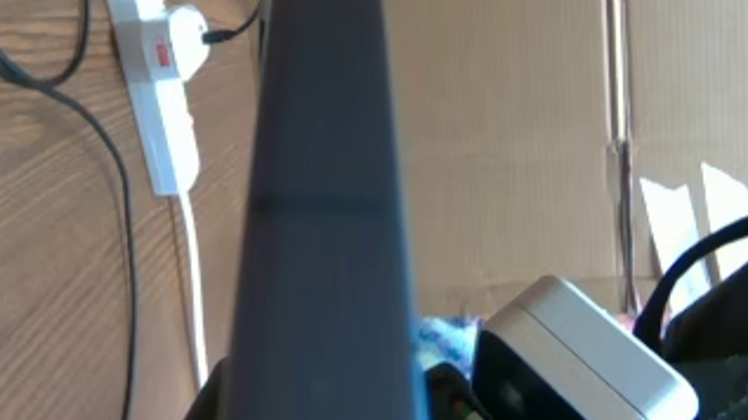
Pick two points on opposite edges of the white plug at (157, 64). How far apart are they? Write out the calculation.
Actual span ≈ 6.3 cm
Edge pixels: (126, 72), (207, 53)
Span in the image = √((207 - 126)² + (72 - 53)²) = 83 px
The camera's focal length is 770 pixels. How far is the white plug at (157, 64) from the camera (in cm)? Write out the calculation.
Distance = focal length × actual span / span in the image = 770 × 6.3 / 83 = 58.4 cm
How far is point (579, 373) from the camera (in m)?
0.167
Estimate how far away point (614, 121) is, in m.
0.911
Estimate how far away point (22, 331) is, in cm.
43.1
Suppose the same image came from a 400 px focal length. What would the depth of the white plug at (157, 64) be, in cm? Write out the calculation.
Distance = focal length × actual span / span in the image = 400 × 6.3 / 83 = 30.4 cm
